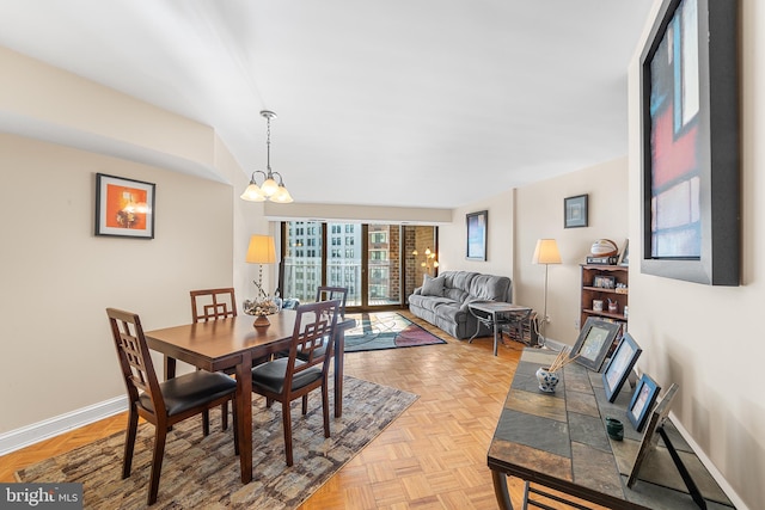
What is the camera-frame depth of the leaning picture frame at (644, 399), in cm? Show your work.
Edges: (652, 379), (632, 427)
Physical size across the line of sight ~ 16.3 cm
Size in pixels = sqrt((652 - 632)**2 + (427 - 379)**2) = 52 px
Focal length ~ 310 px
Depth = focal length * physical size / size in pixels = 310 * 16.3 / 52 = 97.2 cm
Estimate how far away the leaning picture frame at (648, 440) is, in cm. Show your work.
Edges: (666, 389), (634, 484)
Physical size across the line of sight ~ 24.1 cm
Size in pixels = sqrt((666 - 634)**2 + (484 - 389)**2) = 100 px
Depth = focal length * physical size / size in pixels = 310 * 24.1 / 100 = 74.7 cm
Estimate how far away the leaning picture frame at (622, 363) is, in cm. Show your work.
Edges: (636, 341), (605, 396)
Physical size across the line of sight ~ 24.5 cm
Size in pixels = sqrt((636 - 605)**2 + (396 - 341)**2) = 63 px
Depth = focal length * physical size / size in pixels = 310 * 24.5 / 63 = 120.6 cm
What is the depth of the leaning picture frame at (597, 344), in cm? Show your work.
Edges: (606, 319), (584, 366)
Physical size across the line of sight ~ 26.0 cm
Size in pixels = sqrt((606 - 584)**2 + (366 - 319)**2) = 52 px
Depth = focal length * physical size / size in pixels = 310 * 26.0 / 52 = 155.0 cm
